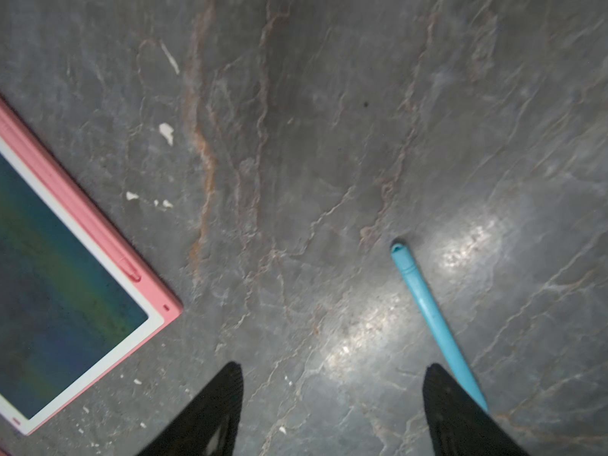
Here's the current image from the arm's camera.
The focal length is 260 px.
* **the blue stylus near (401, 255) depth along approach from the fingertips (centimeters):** 4.9
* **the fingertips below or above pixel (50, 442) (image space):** above
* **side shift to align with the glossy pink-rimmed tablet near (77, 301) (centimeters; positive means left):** 19.5
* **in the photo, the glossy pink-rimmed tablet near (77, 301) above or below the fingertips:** above
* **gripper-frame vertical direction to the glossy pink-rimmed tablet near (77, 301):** down
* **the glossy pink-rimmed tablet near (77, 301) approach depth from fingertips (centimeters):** 8.2
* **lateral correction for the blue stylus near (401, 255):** right
